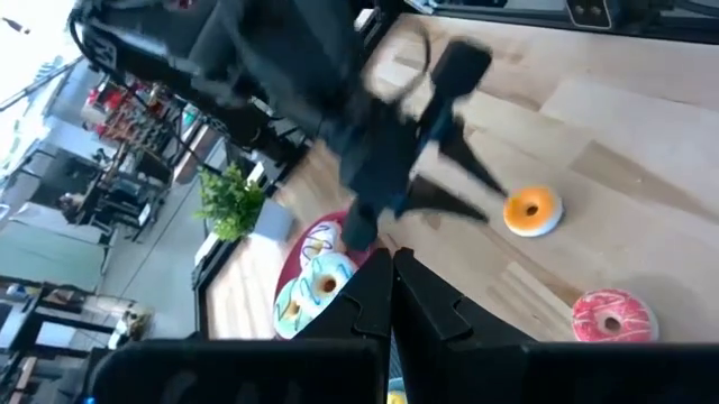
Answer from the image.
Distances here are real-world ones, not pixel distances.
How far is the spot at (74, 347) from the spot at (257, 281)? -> 428.0cm.
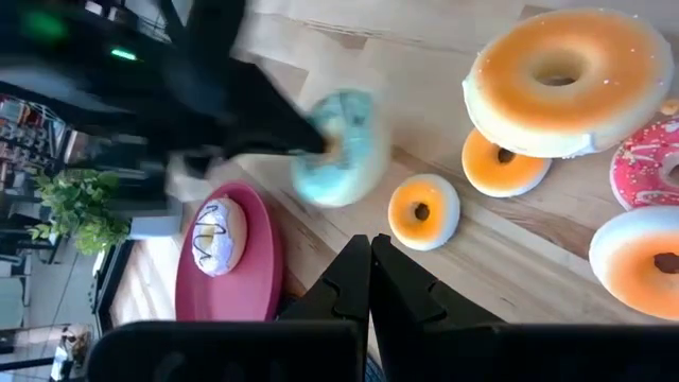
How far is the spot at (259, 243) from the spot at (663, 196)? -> 30.9cm.
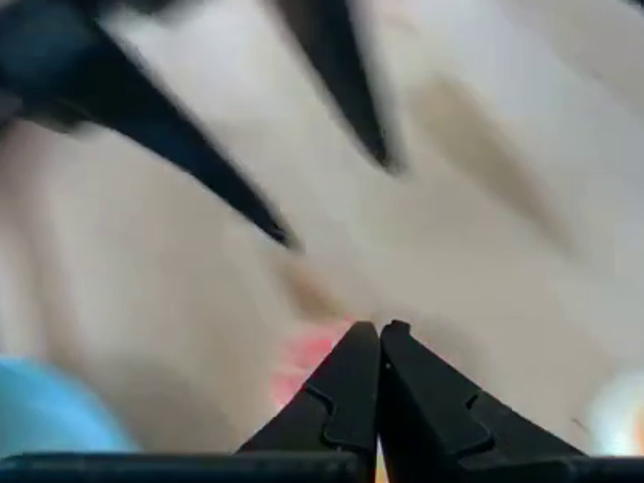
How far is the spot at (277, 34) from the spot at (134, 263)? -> 15.8cm.
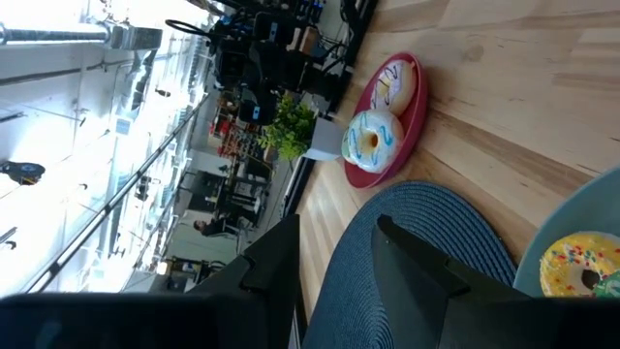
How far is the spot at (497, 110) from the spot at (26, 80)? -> 425.4cm.
